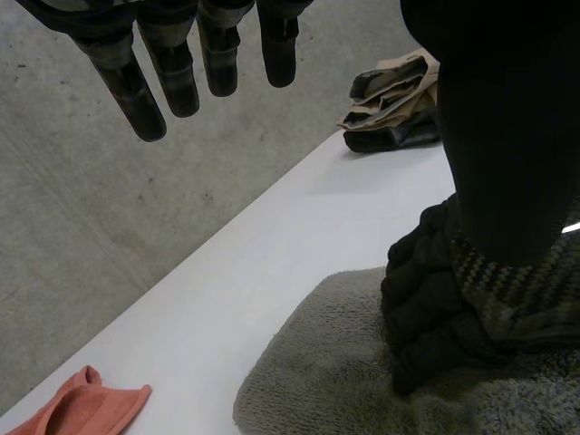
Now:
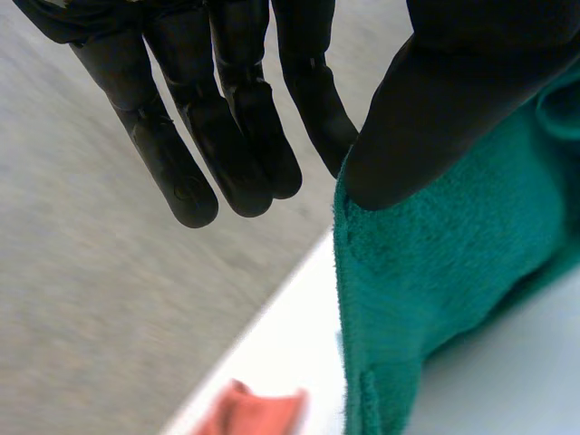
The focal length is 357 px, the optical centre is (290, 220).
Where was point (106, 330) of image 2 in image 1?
out of view
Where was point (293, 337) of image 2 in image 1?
[161, 327]
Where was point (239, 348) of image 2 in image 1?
[110, 330]
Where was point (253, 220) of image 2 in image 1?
[149, 199]
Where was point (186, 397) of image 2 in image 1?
[40, 378]
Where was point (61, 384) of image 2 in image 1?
out of view
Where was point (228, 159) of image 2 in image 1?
moved
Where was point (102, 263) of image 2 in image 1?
out of view
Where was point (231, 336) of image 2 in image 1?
[105, 317]
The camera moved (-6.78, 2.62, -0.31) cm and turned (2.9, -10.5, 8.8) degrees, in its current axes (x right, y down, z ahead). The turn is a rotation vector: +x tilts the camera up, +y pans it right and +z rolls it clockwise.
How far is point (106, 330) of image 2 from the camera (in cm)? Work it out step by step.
In image 1: out of view, so can't triangulate
Depth by eye ≈ 58.8 cm
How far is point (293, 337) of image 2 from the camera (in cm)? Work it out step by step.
In image 1: (161, 327)
Lens distortion: small
With the camera's turn undone = (161, 327) rotated by (-2.9, 10.5, -8.8) degrees = (248, 355)
Shift in x = 248 - 293 = -45 px
Pixels from centre = 248 - 290 = -42 px
Depth = (focal length * move right - pixels from centre * move ahead) / shift = (357 * (-6.78) - (-42) * (-0.31)) / (-45) = (-2420.46 - 13.02) / (-45) = -2433.48 / (-45) = 54.1 cm
